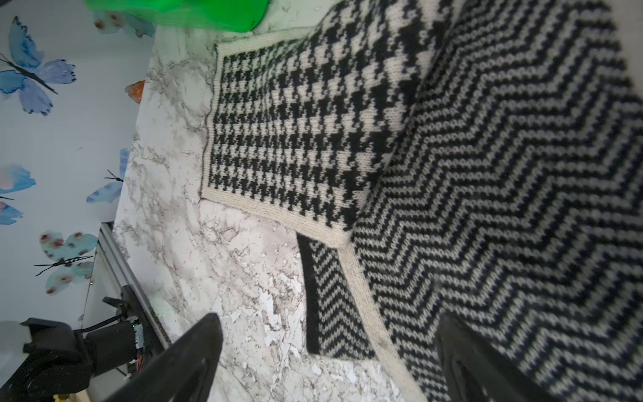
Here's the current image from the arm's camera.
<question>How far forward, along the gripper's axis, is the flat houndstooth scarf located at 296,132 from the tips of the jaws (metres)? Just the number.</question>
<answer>0.149</answer>
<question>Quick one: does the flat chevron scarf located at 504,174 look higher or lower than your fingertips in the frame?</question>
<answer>higher</answer>
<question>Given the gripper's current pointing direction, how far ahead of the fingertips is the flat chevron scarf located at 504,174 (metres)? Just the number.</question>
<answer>0.061</answer>
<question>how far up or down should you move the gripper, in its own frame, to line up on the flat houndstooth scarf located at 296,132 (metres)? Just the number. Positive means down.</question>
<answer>-0.047</answer>
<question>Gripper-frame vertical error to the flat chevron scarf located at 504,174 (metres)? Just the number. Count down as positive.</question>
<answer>-0.042</answer>
